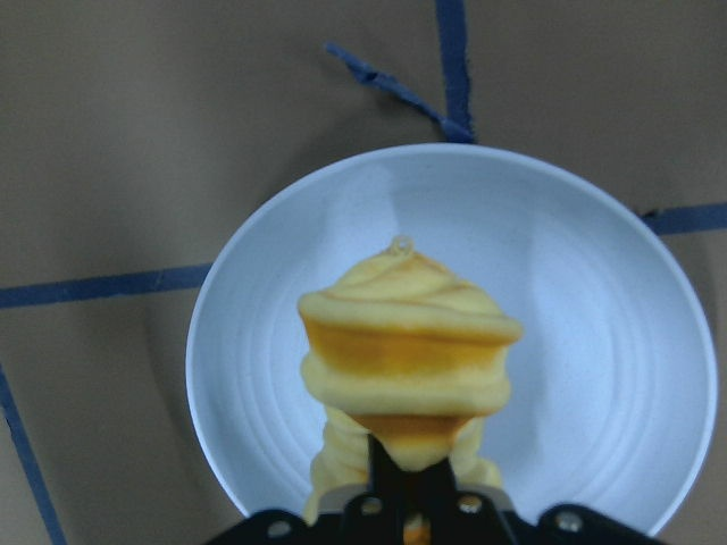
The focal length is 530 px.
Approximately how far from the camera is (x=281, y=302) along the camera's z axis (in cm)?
22.1

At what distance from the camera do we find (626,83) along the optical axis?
18.7 cm

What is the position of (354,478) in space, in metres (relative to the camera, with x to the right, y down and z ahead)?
(-0.003, 0.055, 0.140)

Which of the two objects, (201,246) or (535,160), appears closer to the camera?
(535,160)

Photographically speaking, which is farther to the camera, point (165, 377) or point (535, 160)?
point (165, 377)

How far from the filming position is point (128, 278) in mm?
239

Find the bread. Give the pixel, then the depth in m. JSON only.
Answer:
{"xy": [403, 363], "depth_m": 0.123}

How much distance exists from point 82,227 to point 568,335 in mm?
214

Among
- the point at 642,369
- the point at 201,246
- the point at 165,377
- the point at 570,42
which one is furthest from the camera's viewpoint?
the point at 165,377

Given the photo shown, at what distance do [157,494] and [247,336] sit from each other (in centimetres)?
11.6

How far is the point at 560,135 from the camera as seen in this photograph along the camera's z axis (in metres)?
0.195

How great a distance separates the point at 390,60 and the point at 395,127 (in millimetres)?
24

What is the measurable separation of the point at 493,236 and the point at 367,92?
0.241 feet

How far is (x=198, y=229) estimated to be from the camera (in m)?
0.227

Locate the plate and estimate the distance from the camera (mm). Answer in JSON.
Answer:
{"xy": [591, 342], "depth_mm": 212}

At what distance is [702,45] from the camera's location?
0.591 feet

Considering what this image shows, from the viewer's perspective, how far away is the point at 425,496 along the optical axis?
0.400 feet

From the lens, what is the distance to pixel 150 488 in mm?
272

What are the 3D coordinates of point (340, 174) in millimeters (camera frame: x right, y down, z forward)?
(-9, -36, 191)
